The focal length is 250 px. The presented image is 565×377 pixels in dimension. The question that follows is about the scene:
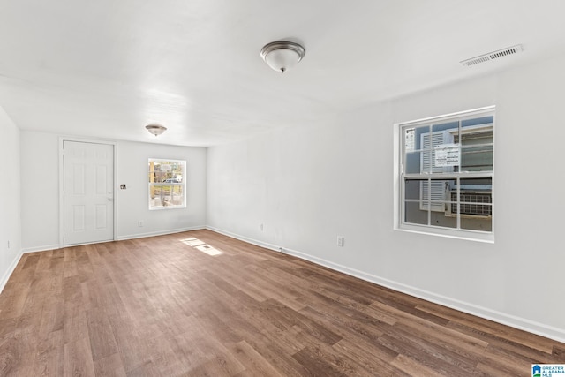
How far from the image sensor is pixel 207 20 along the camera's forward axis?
1571 millimetres

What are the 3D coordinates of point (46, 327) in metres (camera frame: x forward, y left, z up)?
(2.34, 2.18, -1.28)

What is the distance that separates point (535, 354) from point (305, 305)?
1.88 m

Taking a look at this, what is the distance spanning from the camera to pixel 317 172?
162 inches

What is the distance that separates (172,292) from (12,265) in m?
2.89

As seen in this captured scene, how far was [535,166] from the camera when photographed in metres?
2.25

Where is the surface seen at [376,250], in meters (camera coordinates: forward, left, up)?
(3.36, -1.24, -0.82)

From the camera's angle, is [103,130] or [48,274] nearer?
[48,274]

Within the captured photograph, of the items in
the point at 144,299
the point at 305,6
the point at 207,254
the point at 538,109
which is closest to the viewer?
the point at 305,6

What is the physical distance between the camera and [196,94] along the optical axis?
2900 mm

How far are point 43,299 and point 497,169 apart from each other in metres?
5.00

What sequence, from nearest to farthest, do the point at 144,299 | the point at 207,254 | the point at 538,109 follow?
the point at 538,109 → the point at 144,299 → the point at 207,254

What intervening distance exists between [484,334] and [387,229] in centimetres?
133

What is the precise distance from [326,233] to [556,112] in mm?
2813

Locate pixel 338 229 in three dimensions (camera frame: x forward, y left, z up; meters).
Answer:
(3.81, -0.84, -0.61)

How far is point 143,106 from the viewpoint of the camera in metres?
3.29

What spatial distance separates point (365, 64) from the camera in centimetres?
218

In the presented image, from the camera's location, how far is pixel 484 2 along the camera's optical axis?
1.44m

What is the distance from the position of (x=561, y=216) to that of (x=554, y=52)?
1.34 m

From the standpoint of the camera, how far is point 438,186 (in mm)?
2988

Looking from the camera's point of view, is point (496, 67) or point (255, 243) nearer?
point (496, 67)

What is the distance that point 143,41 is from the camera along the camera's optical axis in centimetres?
181

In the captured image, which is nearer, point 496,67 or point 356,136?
point 496,67
